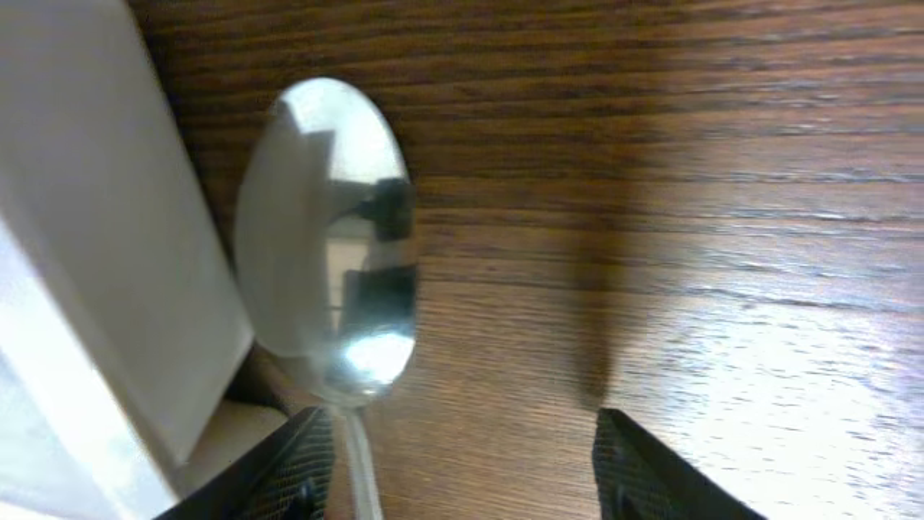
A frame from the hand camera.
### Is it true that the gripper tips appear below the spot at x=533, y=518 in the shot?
no

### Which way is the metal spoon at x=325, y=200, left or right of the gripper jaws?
left

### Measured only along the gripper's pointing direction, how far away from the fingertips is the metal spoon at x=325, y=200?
16 mm

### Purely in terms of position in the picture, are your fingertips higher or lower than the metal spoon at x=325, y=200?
lower

